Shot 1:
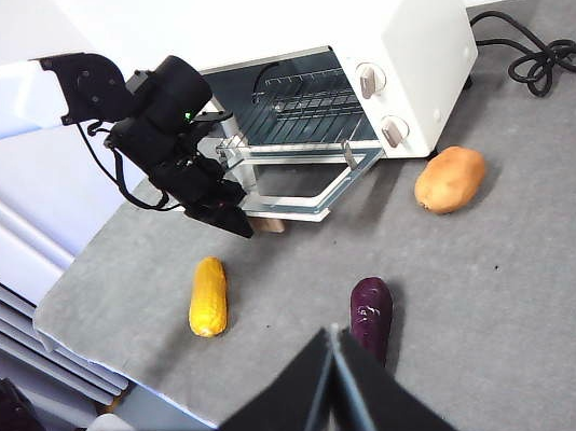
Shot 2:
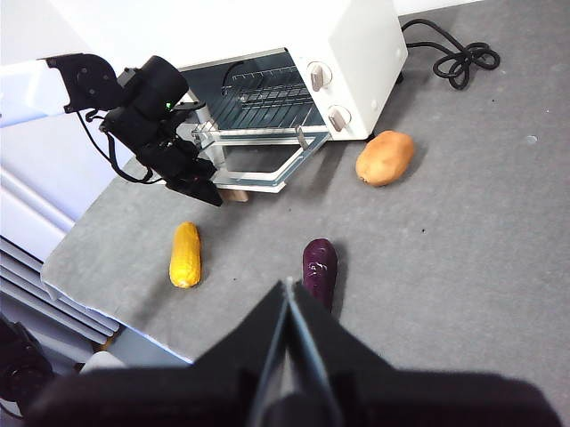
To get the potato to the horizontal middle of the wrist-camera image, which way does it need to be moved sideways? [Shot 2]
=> left
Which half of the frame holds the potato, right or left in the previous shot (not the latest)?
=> right
